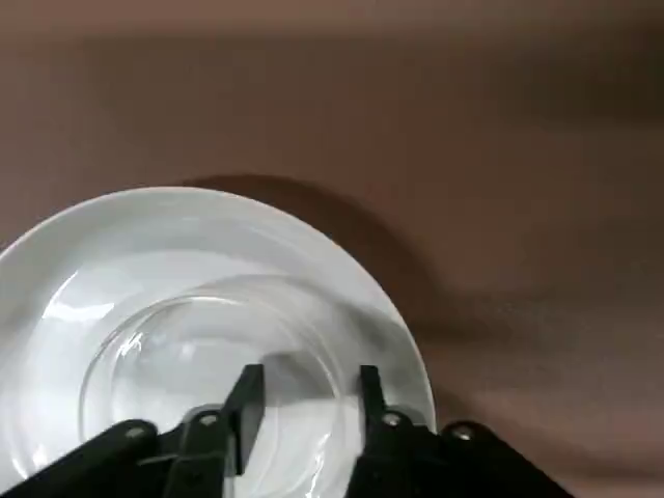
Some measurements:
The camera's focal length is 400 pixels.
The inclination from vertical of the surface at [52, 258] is 49°.
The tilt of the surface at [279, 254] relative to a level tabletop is 22°.
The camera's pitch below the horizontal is 84°.
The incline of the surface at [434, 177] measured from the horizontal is 0°.
